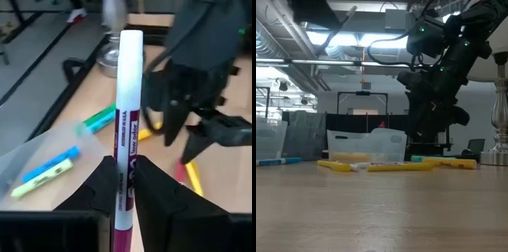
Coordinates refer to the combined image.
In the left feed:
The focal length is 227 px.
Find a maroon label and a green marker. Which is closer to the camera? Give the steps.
Maroon label: at (133, 131), depth ≈ 9.6 cm
Green marker: at (97, 118), depth ≈ 49.3 cm
Comparison: 9.6 < 49.3
Closer to the camera: maroon label
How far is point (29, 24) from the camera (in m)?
3.00
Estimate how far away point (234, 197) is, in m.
0.35
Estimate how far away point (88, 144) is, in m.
0.47
